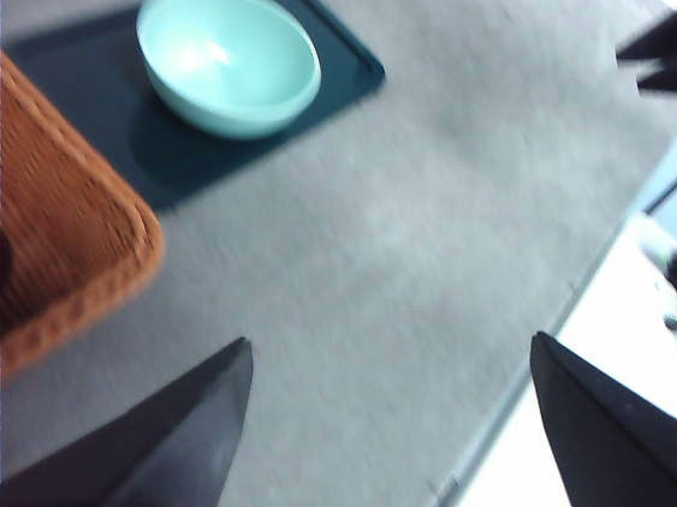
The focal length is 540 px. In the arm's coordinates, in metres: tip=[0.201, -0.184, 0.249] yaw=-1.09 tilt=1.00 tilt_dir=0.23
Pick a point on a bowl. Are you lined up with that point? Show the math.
Bowl: at (231, 61)
Spot straight below the gripper: (250, 495)
Error right in the image: about -0.061 m
Error up in the image: about 0.306 m
Image right, in the arm's axes = (cos(yaw), sin(yaw)) = (cos(-1.09), sin(-1.09)) = (0.462, -0.887)
Image up, in the arm's axes = (-sin(yaw), cos(yaw)) = (0.887, 0.462)
Move = error right * image right + error up * image up = -0.061 * (0.462, -0.887) + 0.306 * (0.887, 0.462) = (0.243, 0.195) m
New position = tip + move = (0.201, -0.184) + (0.243, 0.195) = (0.444, 0.011) m
Distance to move = sqrt(0.243^2 + 0.195^2) = 0.312 m
Lined up (within 0.02 m)? 0.312 >= 0.02, so no
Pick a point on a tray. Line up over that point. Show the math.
Tray: at (87, 67)
Spot straight below the gripper: (250, 495)
Error right in the image: about -0.153 m
Error up in the image: about 0.264 m
Image right, in the arm's axes = (cos(yaw), sin(yaw)) = (cos(-1.09), sin(-1.09)) = (0.462, -0.887)
Image up, in the arm's axes = (-sin(yaw), cos(yaw)) = (0.887, 0.462)
Move = error right * image right + error up * image up = -0.153 * (0.462, -0.887) + 0.264 * (0.887, 0.462) = (0.163, 0.258) m
New position = tip + move = (0.201, -0.184) + (0.163, 0.258) = (0.364, 0.074) m
Distance to move = sqrt(0.163^2 + 0.258^2) = 0.305 m
Lined up already (within 0.02 m)? 0.305 >= 0.02, so no
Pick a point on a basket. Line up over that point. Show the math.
Basket: at (84, 236)
Spot straight below the gripper: (250, 495)
Error right in the image: about -0.113 m
Error up in the image: about 0.121 m
Image right, in the arm's axes = (cos(yaw), sin(yaw)) = (cos(-1.09), sin(-1.09)) = (0.462, -0.887)
Image up, in the arm's axes = (-sin(yaw), cos(yaw)) = (0.887, 0.462)
Move = error right * image right + error up * image up = -0.113 * (0.462, -0.887) + 0.121 * (0.887, 0.462) = (0.055, 0.156) m
New position = tip + move = (0.201, -0.184) + (0.055, 0.156) = (0.256, -0.028) m
Distance to move = sqrt(0.055^2 + 0.156^2) = 0.165 m
Lined up already (within 0.02 m)? 0.165 >= 0.02, so no
